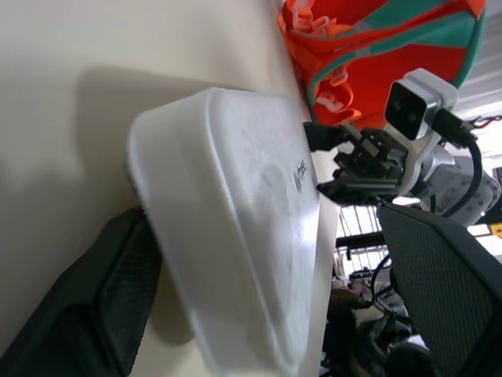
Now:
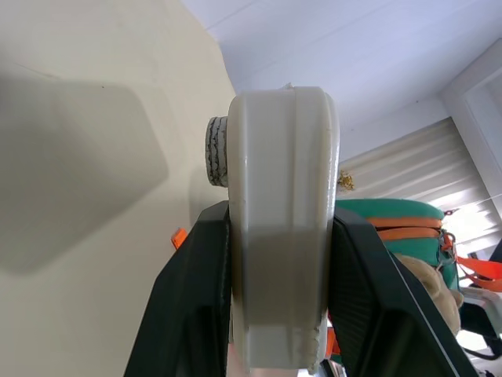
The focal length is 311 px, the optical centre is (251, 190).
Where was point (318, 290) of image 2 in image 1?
moved
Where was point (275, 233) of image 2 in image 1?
moved
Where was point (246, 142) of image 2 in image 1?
moved
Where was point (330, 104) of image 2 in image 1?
moved
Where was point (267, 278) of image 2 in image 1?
moved
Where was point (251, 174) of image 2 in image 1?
moved
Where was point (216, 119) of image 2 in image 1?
moved
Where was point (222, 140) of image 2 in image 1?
moved
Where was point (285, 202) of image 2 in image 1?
moved
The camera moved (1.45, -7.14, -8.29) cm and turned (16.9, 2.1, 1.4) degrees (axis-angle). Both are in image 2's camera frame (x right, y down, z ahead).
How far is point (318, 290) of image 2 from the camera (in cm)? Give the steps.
Match in image 1: it moved, so can't triangulate
Depth ≈ 7.7 cm
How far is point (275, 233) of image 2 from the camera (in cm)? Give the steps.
Match in image 1: it moved, so can't triangulate
Depth ≈ 7.3 cm
